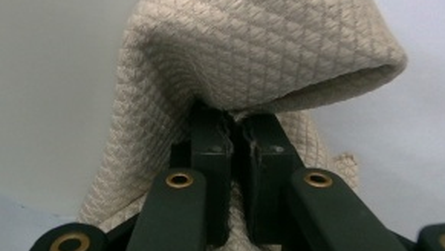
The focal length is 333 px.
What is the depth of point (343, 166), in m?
0.110
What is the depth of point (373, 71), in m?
0.078
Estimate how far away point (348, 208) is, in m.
0.061
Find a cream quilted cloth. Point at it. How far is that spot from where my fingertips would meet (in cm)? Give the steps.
Where the fingertips would meet: pixel (227, 135), depth ≈ 11.2 cm
Cream quilted cloth: pixel (245, 55), depth ≈ 7.5 cm
Ahead = object depth - fingertip depth = 7.5 - 11.2 = -3.7 cm
Right of the fingertips ≈ 0.1 cm
Down from the fingertips ≈ -2.1 cm
Straight-line distance = sqrt(ahead^2 + right^2 + down^2) = sqrt((-3.7)^2 + 0.1^2 + (-2.1)^2) = 4.3 cm
